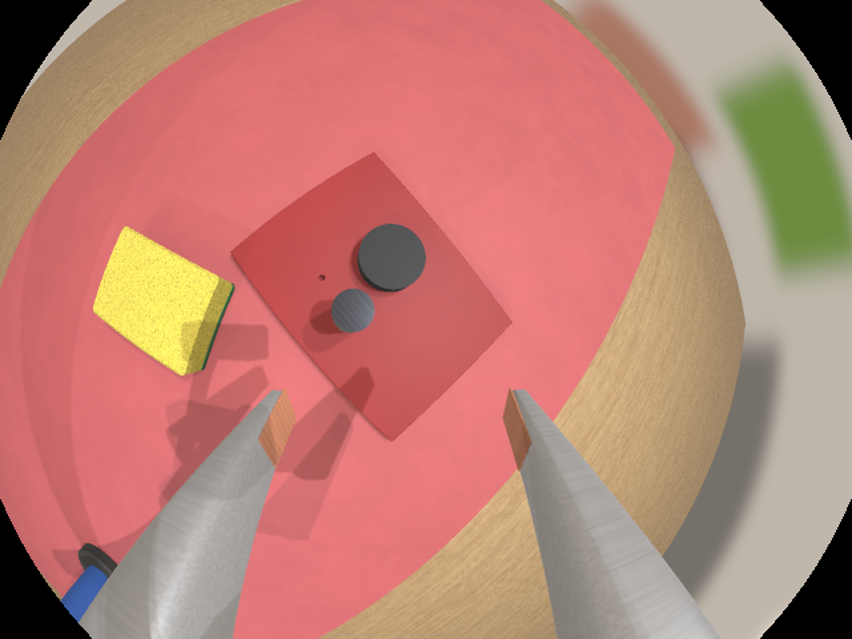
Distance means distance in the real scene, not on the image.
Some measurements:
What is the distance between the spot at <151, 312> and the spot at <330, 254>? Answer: 144 millimeters
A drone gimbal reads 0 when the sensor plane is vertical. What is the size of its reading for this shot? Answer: 72°
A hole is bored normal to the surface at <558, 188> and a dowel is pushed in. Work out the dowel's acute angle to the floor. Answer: 90°
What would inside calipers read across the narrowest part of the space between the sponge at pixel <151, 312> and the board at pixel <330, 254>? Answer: 13 millimeters
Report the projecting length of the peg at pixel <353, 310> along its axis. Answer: 52 millimeters
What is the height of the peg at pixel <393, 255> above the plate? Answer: 15 millimeters
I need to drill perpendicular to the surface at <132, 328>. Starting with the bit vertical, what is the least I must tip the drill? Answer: 0°
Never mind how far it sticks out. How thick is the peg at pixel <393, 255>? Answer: 50 millimeters
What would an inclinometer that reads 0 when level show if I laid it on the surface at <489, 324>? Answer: 0°
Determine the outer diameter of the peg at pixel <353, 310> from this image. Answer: 24 millimeters
